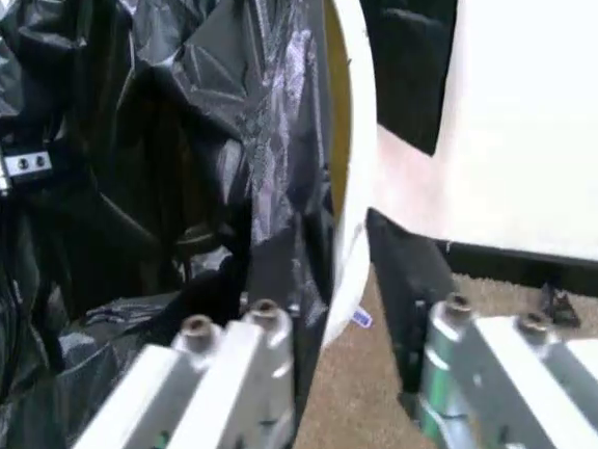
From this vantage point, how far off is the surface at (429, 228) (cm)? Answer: 54.2 cm.
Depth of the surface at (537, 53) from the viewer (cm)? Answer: Close to 38.2 cm.
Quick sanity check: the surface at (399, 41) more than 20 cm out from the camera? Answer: yes
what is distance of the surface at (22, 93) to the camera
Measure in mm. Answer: 227 mm or so.
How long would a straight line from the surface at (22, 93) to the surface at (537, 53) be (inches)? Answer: They're about 19.5 in apart.
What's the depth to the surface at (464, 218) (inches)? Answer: I'd estimate 20.2 in.
